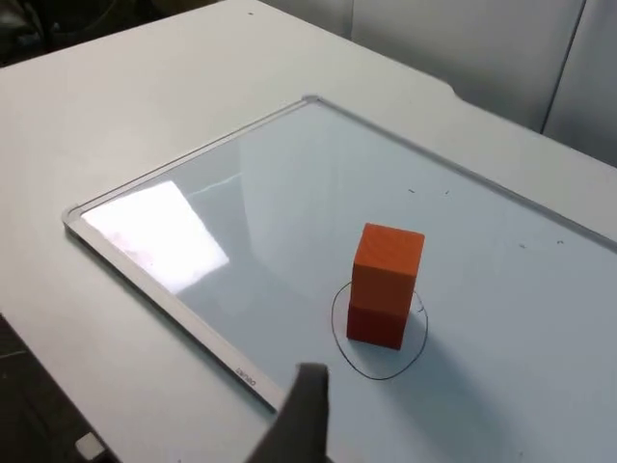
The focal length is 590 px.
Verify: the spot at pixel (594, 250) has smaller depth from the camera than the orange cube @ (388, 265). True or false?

false

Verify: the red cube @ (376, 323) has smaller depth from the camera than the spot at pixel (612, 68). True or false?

true

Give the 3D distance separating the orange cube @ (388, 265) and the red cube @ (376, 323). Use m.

0.068 m

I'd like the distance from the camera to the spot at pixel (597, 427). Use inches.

18.4 in

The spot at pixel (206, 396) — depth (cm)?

48.1 cm

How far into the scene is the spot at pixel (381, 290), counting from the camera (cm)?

46.2 cm

